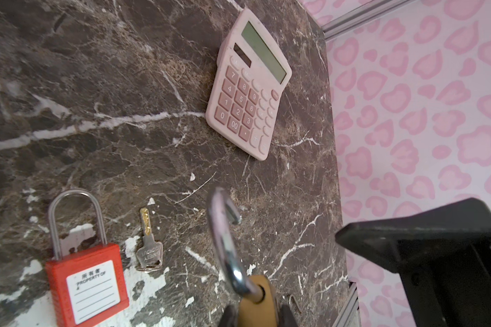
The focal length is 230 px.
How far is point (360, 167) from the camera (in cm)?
70.1
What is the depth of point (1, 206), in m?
0.138
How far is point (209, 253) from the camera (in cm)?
26.3
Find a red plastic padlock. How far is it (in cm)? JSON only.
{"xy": [86, 277], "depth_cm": 15.3}
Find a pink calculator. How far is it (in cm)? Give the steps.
Location: (254, 71)
Endpoints: (232, 142), (265, 28)
Size in pixels = √((265 − 232)² + (142 − 28)²) = 119 px
Real size ≈ 15.0 cm
Distance from the camera = focal length × real size ÷ size in pixels = 230 × 15.0 ÷ 119 = 29.0 cm
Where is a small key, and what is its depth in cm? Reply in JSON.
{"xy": [148, 254], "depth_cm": 20.4}
